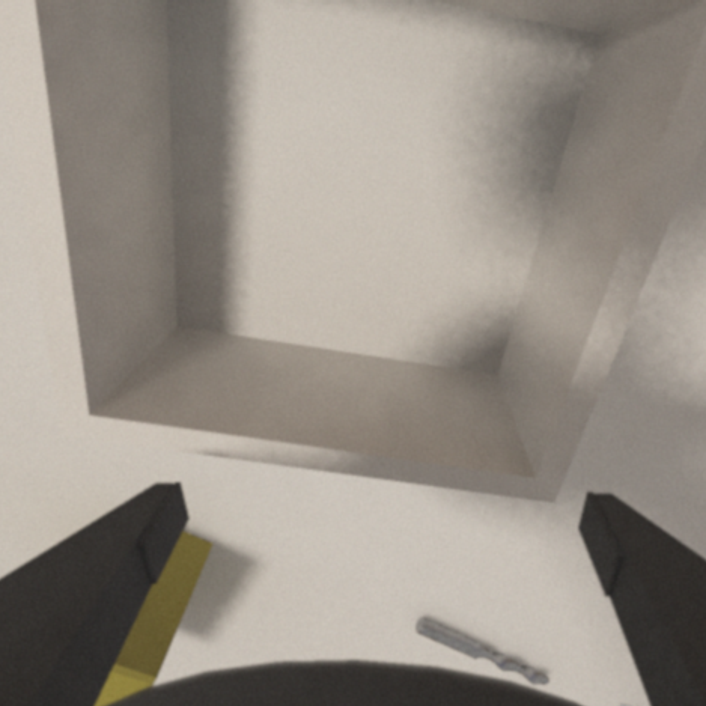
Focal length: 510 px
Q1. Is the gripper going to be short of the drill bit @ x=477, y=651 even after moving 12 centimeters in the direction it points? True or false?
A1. false

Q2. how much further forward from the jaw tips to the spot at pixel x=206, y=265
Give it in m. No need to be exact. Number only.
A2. 0.06

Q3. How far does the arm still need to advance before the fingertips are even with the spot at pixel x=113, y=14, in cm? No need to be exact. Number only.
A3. 4

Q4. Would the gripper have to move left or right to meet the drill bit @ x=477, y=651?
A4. right

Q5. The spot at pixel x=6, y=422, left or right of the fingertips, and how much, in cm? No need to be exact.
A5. 13 left

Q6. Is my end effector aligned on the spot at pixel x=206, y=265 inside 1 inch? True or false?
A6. false

